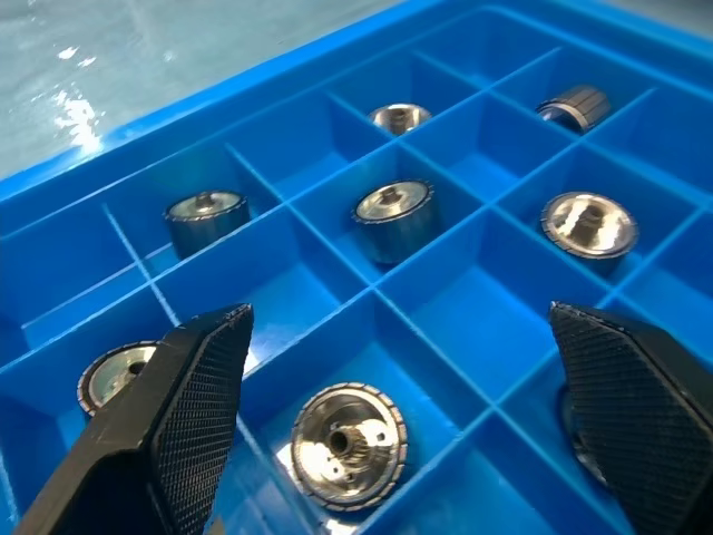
I need to know: is the spot at pixel 521,39 nearer the camera than the roller at 348,443 is? Answer: no
I need to know: is the spot at pixel 345,448 nearer the camera than the spot at pixel 70,319 is? Answer: yes
I need to know: is the spot at pixel 601,350 nearer the camera than the spot at pixel 290,69 is? Answer: yes
I need to know: is the spot at pixel 521,122 nearer the camera than the spot at pixel 42,401 is? Answer: no
Checking: how far is the roller at 348,443 from the spot at pixel 42,401? I need it in centimeters. Round it. Spell it out. Answer: eleven centimetres
